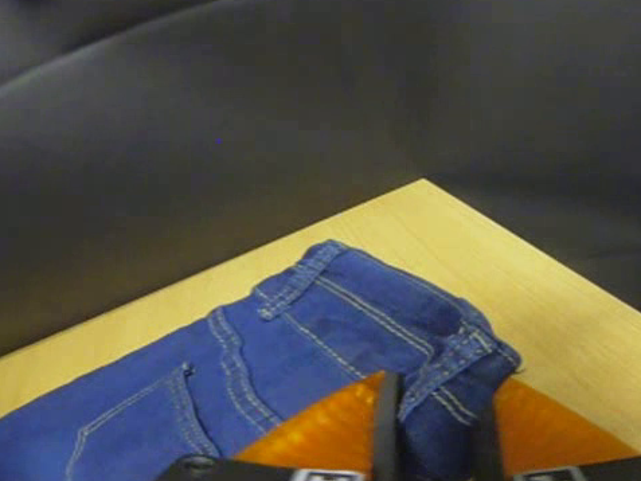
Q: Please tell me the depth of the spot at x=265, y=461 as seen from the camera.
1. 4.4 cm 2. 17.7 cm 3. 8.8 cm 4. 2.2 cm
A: 3
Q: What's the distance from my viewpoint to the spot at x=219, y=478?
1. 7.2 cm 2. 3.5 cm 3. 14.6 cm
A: 1
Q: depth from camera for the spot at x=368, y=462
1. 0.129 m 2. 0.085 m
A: 2
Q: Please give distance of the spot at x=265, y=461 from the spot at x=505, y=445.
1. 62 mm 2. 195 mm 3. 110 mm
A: 1
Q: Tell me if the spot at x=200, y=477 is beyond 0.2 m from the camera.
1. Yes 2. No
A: 2
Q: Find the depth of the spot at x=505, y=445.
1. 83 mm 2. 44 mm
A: 1
